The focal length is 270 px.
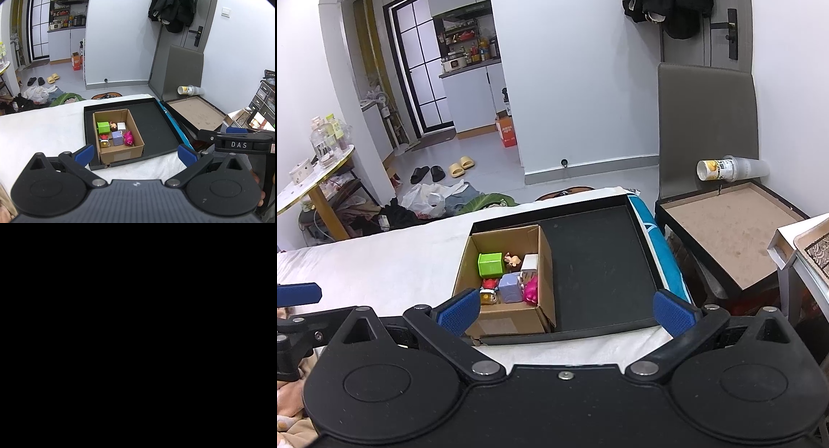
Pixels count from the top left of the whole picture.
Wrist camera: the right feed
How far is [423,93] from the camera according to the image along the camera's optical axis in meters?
2.861

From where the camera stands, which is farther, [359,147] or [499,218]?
[359,147]

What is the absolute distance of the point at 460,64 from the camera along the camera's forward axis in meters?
2.269

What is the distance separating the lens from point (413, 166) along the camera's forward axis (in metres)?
2.447

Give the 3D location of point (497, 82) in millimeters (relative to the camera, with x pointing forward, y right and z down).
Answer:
(2392, -566, -1417)

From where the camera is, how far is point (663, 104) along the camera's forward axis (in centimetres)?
68.5

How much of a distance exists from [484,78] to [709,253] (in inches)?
103.26

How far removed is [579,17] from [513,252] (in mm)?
1346

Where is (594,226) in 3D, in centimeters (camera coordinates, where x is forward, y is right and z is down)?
(65.7, 10.2, 0.5)

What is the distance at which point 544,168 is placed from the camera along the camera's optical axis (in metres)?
1.767

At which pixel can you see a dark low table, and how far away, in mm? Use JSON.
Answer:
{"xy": [731, 236], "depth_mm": 566}

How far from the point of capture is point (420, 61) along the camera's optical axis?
2.590m

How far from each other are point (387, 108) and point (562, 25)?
2528mm

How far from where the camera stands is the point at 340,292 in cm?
60.5

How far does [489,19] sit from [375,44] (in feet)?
4.983

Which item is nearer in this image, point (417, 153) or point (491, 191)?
point (491, 191)

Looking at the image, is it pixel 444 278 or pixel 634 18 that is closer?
pixel 444 278

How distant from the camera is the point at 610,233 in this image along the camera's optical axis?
62.9cm
